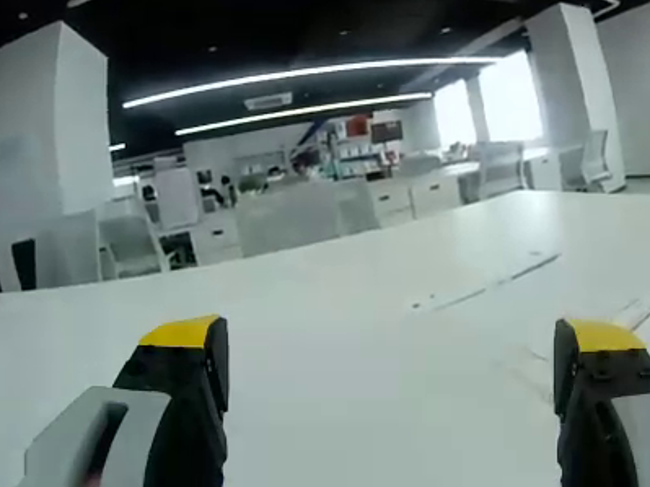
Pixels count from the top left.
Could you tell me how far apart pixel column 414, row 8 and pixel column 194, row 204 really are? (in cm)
298.7 cm.
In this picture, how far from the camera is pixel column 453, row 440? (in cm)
22.3 cm.
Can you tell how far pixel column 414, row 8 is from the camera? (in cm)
300.4 cm.
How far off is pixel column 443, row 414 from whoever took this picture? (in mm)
257 mm.
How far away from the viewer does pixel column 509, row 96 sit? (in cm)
419.7 cm.
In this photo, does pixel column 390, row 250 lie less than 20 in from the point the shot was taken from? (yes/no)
No.
